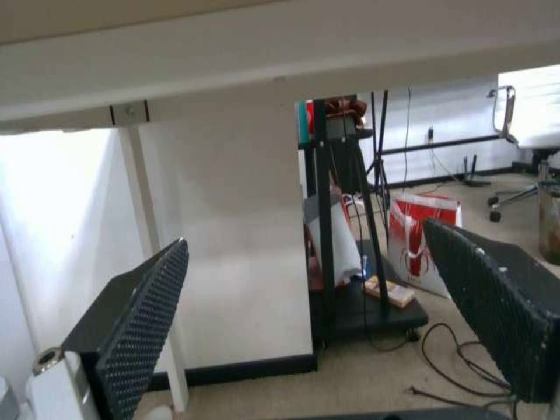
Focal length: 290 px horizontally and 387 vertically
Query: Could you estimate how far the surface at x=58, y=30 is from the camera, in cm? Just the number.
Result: 23.0
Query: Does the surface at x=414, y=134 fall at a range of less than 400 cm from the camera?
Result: Yes.
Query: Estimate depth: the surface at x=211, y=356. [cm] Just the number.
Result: 94.7
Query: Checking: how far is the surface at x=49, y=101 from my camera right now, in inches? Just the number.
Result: 9.9
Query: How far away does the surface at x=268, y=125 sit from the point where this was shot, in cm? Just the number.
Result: 81.1
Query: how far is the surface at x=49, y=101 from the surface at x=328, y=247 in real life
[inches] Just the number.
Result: 34.0
